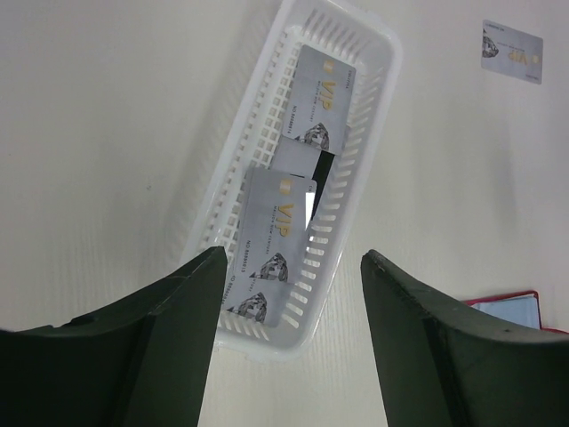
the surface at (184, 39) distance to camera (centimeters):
26.8
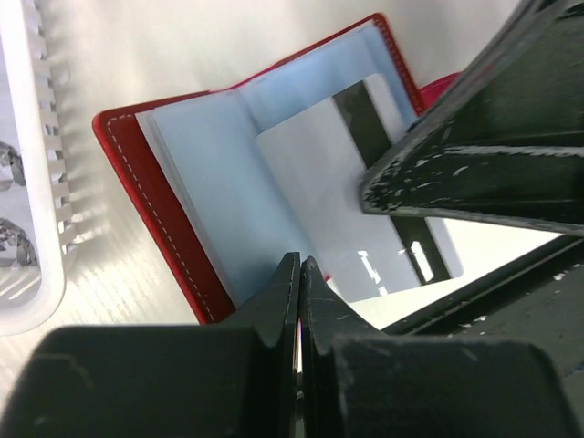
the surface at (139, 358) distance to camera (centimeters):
3.2
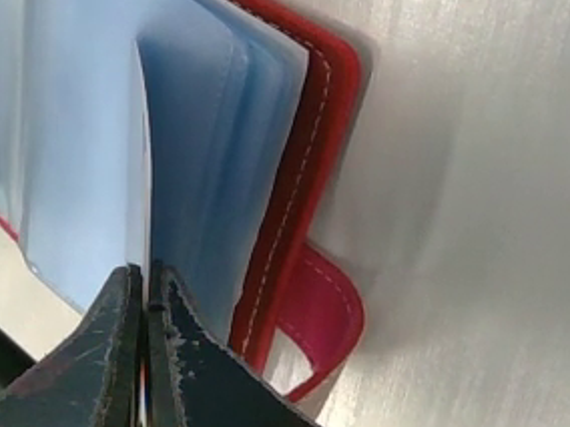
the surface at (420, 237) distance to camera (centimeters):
13.4
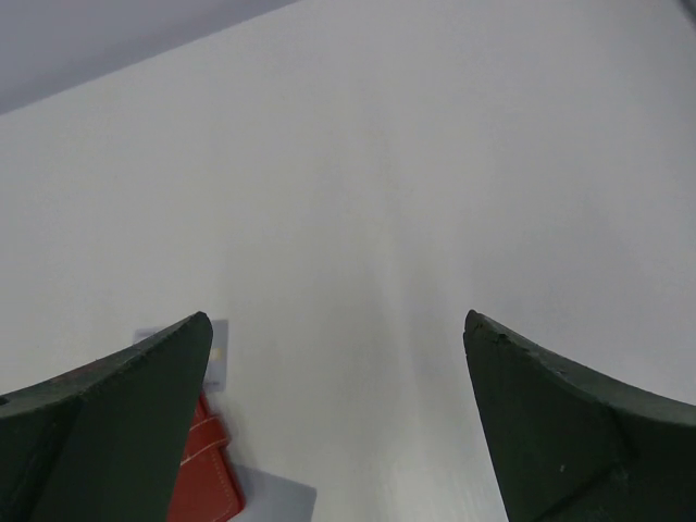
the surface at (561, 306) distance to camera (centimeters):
27.3
